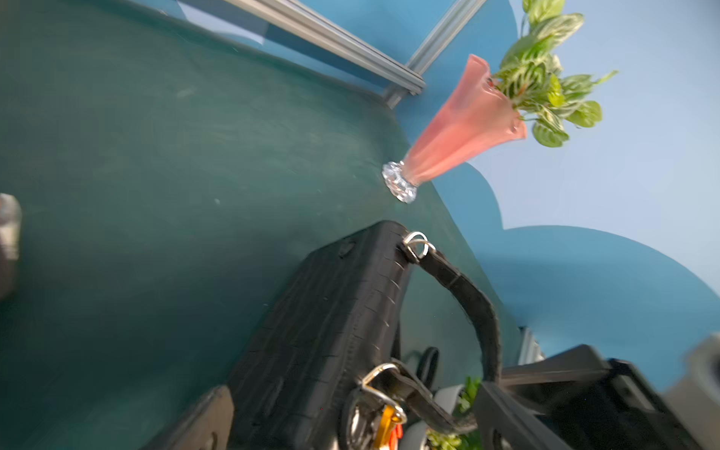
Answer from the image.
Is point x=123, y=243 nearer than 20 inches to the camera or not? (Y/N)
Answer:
Y.
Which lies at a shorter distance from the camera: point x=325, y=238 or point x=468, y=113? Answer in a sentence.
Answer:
For point x=325, y=238 versus point x=468, y=113, closer to the camera is point x=325, y=238.
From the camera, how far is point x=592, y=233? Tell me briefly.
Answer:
Along the camera's viewing axis, point x=592, y=233 is 21 inches out.
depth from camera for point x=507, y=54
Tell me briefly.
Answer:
The distance from the camera to point x=507, y=54 is 14 inches.
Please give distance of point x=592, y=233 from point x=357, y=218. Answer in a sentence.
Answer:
Taking depth into account, point x=592, y=233 and point x=357, y=218 are 20 inches apart.
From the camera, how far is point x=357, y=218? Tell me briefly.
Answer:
The scene depth at point x=357, y=218 is 15 inches.
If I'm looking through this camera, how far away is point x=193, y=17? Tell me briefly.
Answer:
The depth of point x=193, y=17 is 13 inches.
